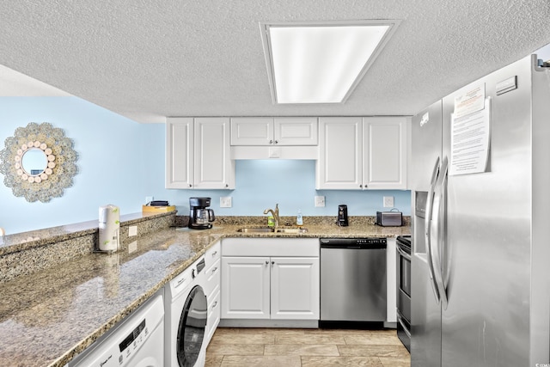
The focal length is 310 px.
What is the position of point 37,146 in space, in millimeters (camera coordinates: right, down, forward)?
(-2916, -453, 3826)

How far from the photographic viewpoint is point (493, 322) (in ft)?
3.51

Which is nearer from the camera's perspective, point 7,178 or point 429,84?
point 429,84

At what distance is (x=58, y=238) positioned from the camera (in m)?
1.71

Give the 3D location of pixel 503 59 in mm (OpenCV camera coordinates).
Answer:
(1333, -723, 1822)

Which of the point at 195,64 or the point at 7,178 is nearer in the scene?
the point at 195,64

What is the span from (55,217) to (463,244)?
4.35 metres

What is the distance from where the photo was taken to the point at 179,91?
96.0 inches

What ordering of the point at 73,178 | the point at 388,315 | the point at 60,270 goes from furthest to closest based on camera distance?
the point at 73,178
the point at 388,315
the point at 60,270

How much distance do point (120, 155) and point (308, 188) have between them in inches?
90.2

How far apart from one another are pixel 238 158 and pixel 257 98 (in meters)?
0.88

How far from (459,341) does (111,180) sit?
12.4 ft

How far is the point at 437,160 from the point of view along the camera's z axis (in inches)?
57.6

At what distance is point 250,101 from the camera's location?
273 cm

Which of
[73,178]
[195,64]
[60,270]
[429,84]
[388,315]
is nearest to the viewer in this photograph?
[60,270]

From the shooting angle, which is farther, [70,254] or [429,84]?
[429,84]

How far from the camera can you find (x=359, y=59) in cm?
182

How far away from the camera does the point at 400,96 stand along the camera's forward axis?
2578 mm

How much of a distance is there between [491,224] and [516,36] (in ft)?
3.56

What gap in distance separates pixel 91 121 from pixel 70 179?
751 mm

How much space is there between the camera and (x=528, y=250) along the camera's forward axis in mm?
929

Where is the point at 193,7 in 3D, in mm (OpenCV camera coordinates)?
(-339, -734, 1300)

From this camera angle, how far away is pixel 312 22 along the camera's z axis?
1.40m
